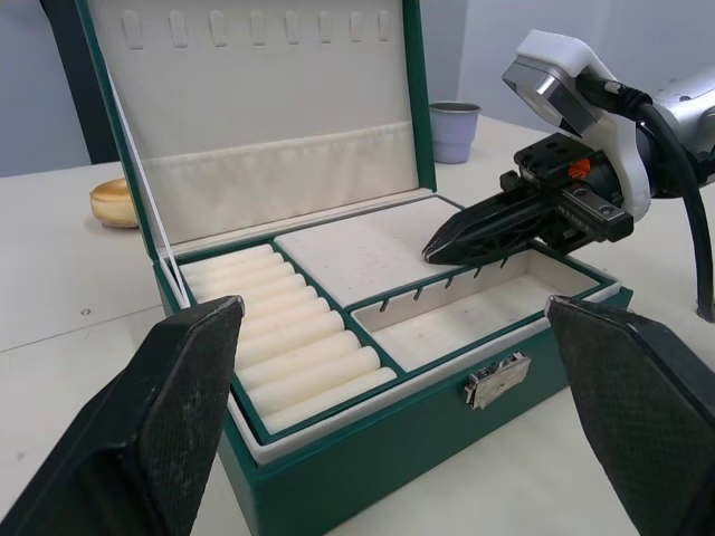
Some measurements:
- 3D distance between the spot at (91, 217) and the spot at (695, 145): 50.6 cm
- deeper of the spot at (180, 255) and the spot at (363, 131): the spot at (363, 131)
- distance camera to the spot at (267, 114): 30.1 cm
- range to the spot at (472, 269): 25.5 cm
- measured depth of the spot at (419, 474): 19.9 cm
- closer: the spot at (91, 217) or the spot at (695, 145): the spot at (695, 145)
